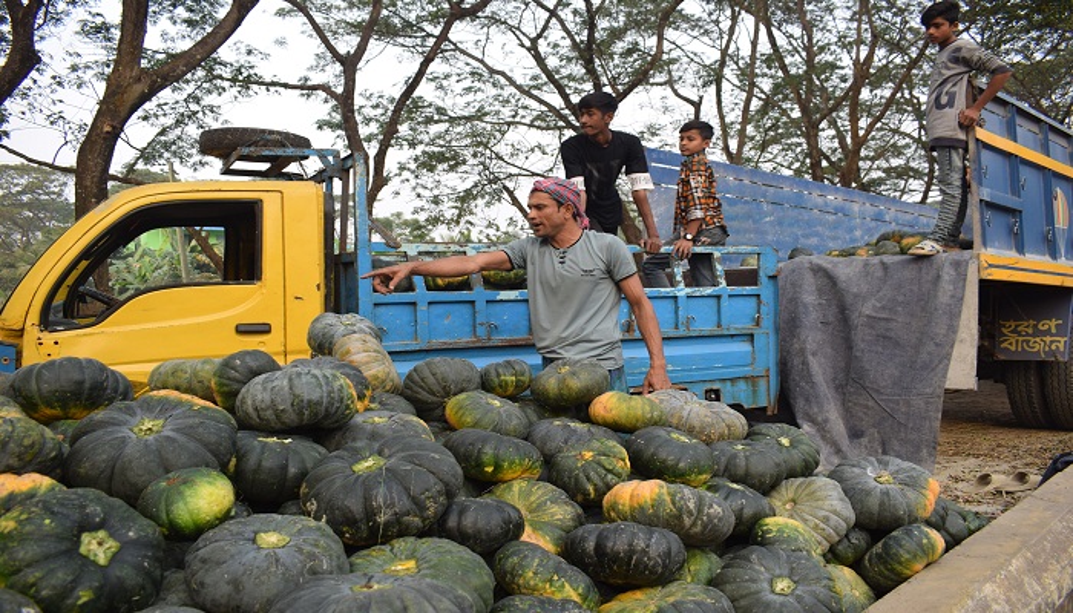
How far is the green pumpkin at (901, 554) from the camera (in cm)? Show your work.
Edge pixels: (865, 581), (938, 532)
Actual size ~ 34.4 cm
Size in pixels = sqrt((938 - 865)**2 + (581 - 532)**2) = 88 px
Focal length ~ 840 px
Depth = focal length * actual size / size in pixels = 840 * 34.4 / 88 = 328.4 cm
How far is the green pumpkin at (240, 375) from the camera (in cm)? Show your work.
Edge pixels: (216, 402), (269, 354)
Actual size ~ 28.8 cm
Size in pixels = sqrt((269 - 216)**2 + (402 - 354)**2) = 72 px
Depth = focal length * actual size / size in pixels = 840 * 28.8 / 72 = 336.0 cm
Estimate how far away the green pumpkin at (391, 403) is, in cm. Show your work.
Edge pixels: (366, 408), (417, 414)
Actual size ~ 22.4 cm
Size in pixels = sqrt((417 - 366)**2 + (414 - 408)**2) = 51 px
Depth = focal length * actual size / size in pixels = 840 * 22.4 / 51 = 368.9 cm
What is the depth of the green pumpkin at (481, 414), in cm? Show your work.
Edge pixels: (443, 410), (530, 422)
Actual size ~ 38.0 cm
Size in pixels = sqrt((530 - 443)**2 + (422 - 410)**2) = 88 px
Depth = focal length * actual size / size in pixels = 840 * 38.0 / 88 = 362.7 cm
